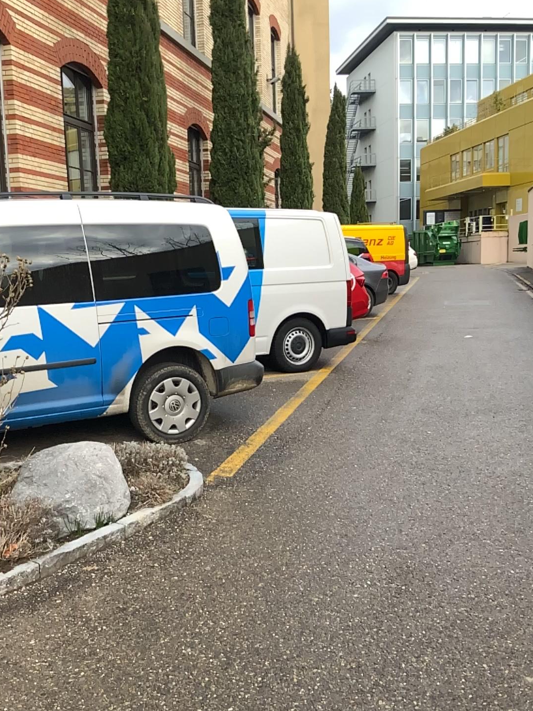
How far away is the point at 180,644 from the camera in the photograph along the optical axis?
2.98 meters

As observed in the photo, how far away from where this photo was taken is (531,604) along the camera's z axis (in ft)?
10.7

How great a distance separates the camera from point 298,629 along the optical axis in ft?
10.1

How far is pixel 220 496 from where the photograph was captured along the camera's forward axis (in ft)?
15.3

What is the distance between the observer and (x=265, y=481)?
16.0ft

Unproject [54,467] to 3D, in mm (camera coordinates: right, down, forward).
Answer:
(-1113, 589, 4094)

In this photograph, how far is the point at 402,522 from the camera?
4188 mm

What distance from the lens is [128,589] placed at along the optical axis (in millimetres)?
3475

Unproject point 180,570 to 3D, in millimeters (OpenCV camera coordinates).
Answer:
(-407, 1019, 3672)

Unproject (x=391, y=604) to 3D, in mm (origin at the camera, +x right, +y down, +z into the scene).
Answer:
(526, 1052, 3294)

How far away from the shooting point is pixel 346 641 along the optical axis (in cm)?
300

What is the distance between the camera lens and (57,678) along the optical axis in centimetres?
276
